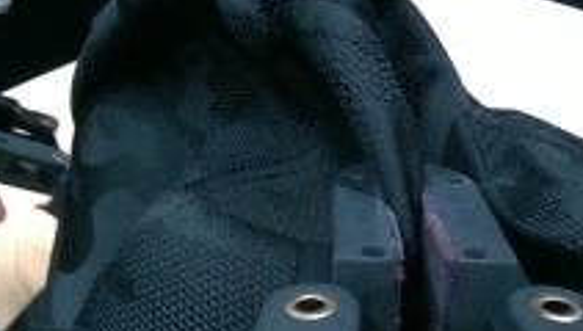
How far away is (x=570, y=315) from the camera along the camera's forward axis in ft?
0.223

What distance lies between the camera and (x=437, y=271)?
0.085 metres

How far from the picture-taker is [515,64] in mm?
447

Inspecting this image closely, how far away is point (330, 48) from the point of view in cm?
11.7

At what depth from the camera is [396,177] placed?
4.00 inches

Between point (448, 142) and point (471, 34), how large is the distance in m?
0.394

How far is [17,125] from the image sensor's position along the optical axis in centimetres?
27.8

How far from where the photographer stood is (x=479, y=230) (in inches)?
3.41

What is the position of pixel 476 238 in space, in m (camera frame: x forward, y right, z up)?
(0.084, 0.027, -0.011)

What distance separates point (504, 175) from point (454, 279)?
0.043 metres

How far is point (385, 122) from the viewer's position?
106mm

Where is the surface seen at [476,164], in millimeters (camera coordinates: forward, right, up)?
(119, 38, 0)

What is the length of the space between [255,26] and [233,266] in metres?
0.056
